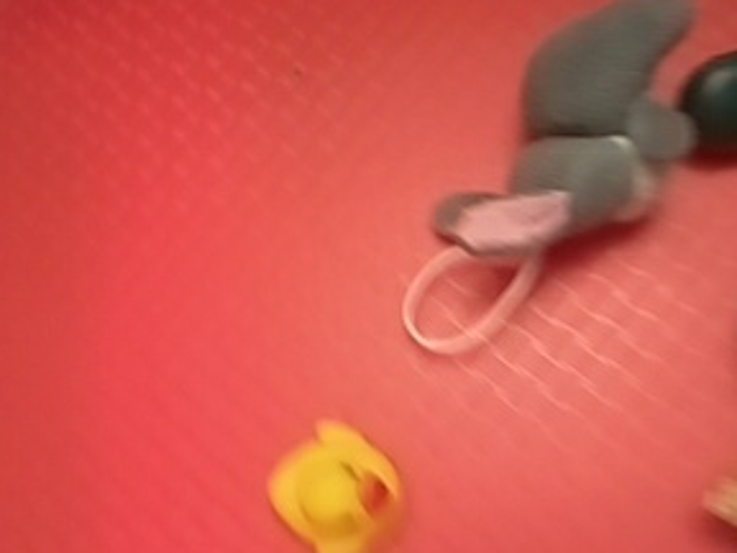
point column 449, row 88 or point column 656, row 536 nearer to camera -> point column 656, row 536
point column 495, row 208 or point column 295, row 103 nearer to camera -> point column 495, row 208
Estimate the distance between the camera and point column 259, row 472. -> 9.5 inches
How far away from the viewer does point column 564, row 229 sit? -> 8.5 inches
What's the distance to point column 55, row 546 from the camera position? -> 9.6 inches
Now find how far point column 449, row 88 is from point column 295, row 103. -> 1.9 inches
